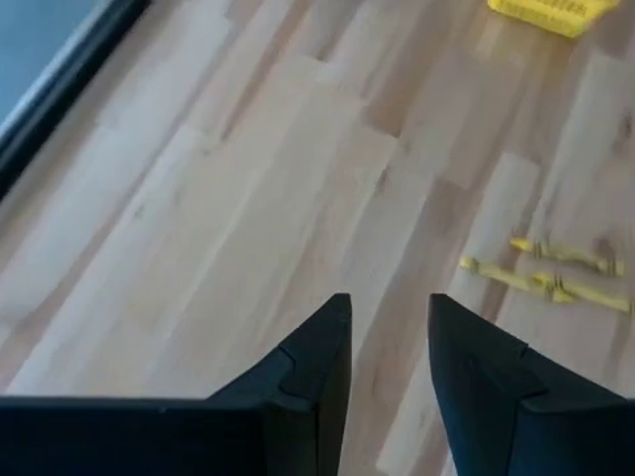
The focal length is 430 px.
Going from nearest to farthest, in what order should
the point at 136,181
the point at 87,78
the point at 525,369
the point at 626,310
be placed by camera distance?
the point at 525,369, the point at 626,310, the point at 136,181, the point at 87,78

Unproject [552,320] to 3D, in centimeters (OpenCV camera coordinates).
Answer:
(18.4, 6.5, 31.9)

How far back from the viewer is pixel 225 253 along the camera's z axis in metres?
0.35

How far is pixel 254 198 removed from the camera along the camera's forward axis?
14.32 inches

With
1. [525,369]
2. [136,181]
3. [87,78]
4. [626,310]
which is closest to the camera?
[525,369]

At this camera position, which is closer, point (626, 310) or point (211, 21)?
point (626, 310)

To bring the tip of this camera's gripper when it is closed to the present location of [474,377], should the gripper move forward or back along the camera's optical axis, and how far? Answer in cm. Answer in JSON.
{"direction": "back", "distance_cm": 3.7}

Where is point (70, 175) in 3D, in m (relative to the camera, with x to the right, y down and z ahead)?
(-0.207, -0.053, 0.379)

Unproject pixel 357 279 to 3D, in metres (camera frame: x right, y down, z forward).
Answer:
(0.033, 0.033, 0.338)

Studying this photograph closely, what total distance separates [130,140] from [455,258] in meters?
0.29

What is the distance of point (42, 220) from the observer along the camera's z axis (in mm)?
368

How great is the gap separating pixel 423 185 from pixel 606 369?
0.660ft

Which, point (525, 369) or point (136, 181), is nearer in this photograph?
point (525, 369)

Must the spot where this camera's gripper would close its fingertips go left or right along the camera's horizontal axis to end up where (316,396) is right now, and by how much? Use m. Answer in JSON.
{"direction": "left", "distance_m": 0.020}

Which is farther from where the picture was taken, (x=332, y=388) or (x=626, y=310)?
(x=626, y=310)

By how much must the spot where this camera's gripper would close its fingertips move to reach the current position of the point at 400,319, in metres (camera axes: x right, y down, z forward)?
(0.045, 0.043, 0.219)

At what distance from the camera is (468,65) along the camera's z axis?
1.286 feet

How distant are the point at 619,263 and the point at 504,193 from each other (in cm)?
10.8

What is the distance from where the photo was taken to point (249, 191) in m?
0.37

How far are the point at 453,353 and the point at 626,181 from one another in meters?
0.37

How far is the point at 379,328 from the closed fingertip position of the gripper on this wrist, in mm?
225

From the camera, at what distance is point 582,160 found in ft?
1.17

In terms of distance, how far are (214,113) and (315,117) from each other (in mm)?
89

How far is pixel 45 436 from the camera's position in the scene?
36mm

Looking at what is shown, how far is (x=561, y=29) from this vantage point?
0.39 metres

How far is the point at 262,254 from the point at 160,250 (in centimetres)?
8.2

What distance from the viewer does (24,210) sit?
37.1 centimetres
